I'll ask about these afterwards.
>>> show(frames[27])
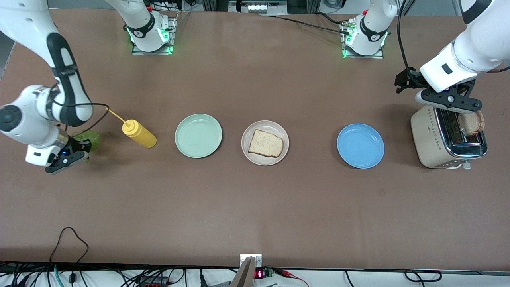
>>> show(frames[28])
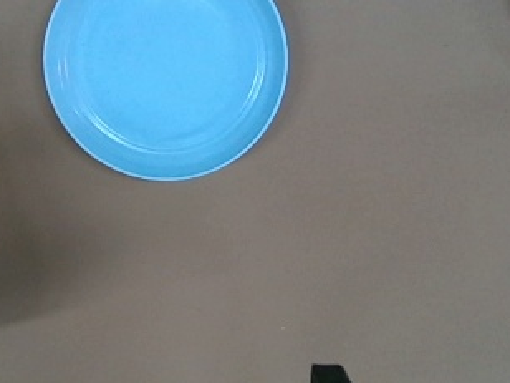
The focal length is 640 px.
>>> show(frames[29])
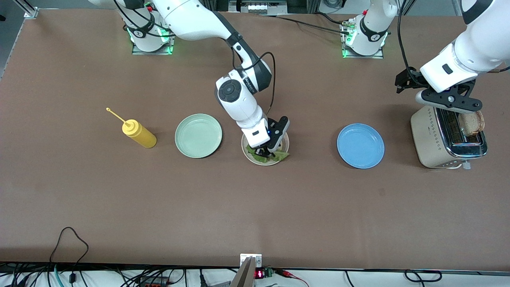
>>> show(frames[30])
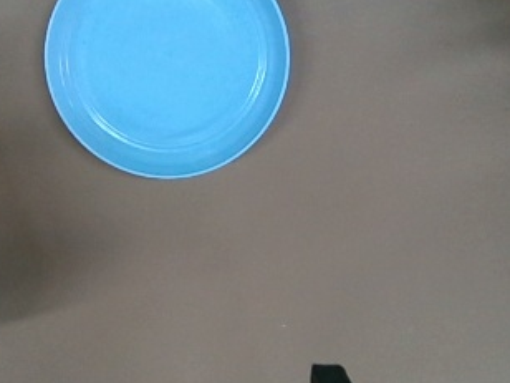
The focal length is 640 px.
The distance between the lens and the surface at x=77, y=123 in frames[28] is 522 millimetres.
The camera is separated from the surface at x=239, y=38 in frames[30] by 523 millimetres.
